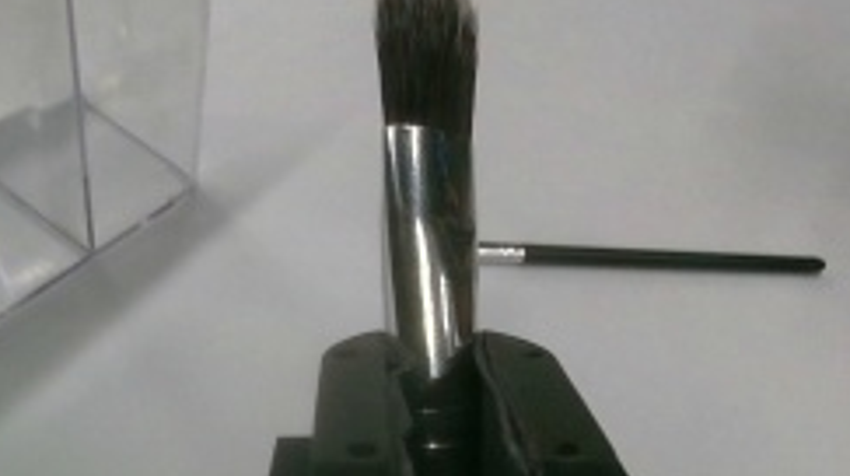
narrower than 2.5 cm, the silver ferrule at pixel (428, 236)? Yes or no?
Answer:
yes
Tell me the actual length of the silver ferrule at pixel (428, 236). [cm] No need to be exact.
Answer:
3
